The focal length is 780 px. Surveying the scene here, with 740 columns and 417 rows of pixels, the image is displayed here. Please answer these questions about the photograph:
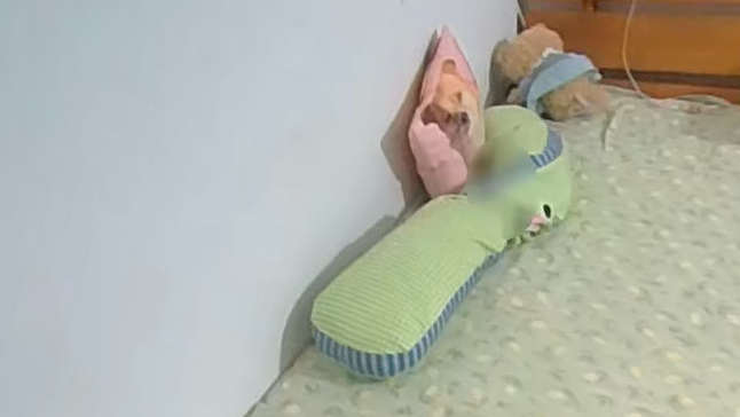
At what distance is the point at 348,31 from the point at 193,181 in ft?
1.525

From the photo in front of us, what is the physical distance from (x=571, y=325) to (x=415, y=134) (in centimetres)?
43.4

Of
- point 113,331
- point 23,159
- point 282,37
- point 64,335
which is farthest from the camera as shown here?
point 282,37

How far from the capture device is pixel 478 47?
1845 mm

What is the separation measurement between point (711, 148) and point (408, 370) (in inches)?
35.85

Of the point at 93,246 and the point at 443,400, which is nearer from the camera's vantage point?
the point at 93,246

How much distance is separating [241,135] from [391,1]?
18.85 inches

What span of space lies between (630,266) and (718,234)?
0.189 metres

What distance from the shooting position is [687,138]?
170.7cm

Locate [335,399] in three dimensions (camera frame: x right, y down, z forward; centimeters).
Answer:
(-5.3, 28.7, 116.9)

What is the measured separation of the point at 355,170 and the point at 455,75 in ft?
0.969

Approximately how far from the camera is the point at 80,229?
77.5 cm

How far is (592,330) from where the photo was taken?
4.033 feet

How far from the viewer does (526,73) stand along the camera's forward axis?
72.15 inches

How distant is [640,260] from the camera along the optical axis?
1370 millimetres

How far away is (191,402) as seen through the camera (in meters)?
1.046

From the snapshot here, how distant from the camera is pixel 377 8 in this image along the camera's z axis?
1390mm

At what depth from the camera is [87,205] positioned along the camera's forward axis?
0.784 metres

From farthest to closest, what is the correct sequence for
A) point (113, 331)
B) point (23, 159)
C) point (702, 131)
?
point (702, 131) > point (113, 331) > point (23, 159)

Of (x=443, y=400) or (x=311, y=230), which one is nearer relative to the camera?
(x=443, y=400)

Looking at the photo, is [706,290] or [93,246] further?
[706,290]

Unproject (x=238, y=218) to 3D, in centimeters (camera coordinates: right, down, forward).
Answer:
(-18.6, 1.4, 110.3)

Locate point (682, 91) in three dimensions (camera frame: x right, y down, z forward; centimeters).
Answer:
(74.0, -27.8, 184.4)
